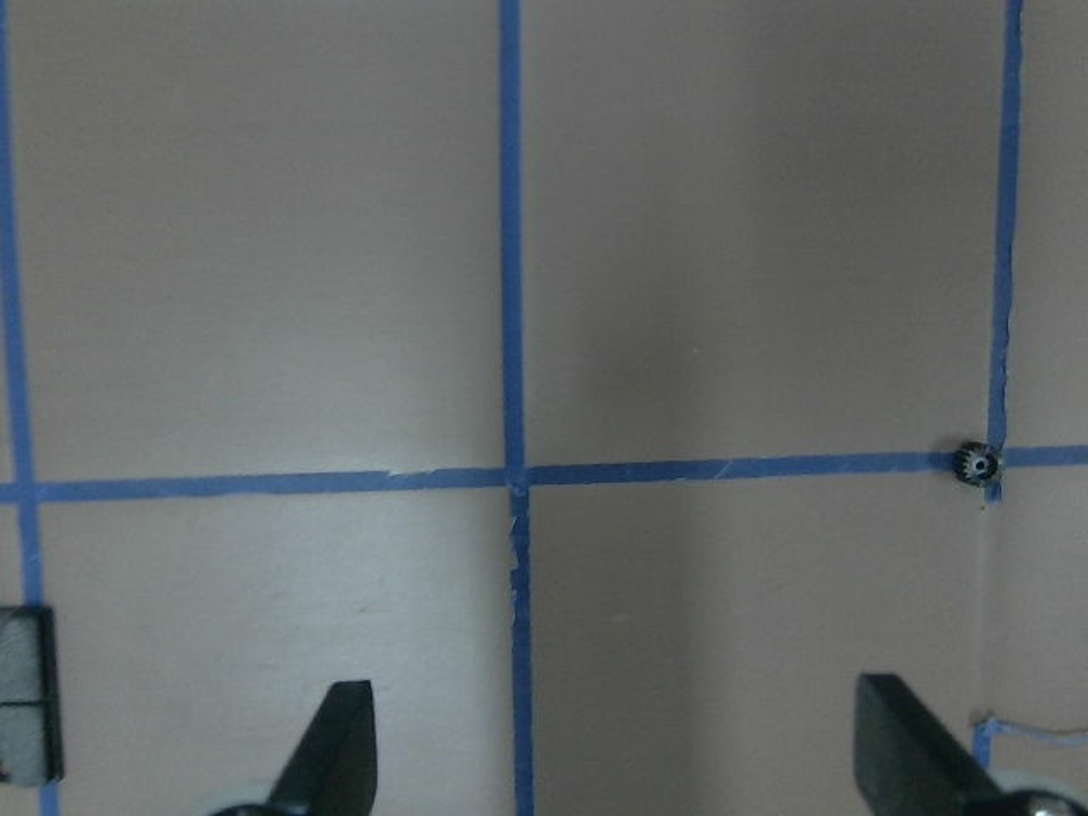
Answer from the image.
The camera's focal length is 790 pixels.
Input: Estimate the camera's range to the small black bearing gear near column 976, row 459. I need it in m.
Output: The camera is 0.394 m from the small black bearing gear near column 976, row 459.
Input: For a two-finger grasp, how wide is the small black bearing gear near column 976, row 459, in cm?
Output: About 2.5 cm, judging by the image.
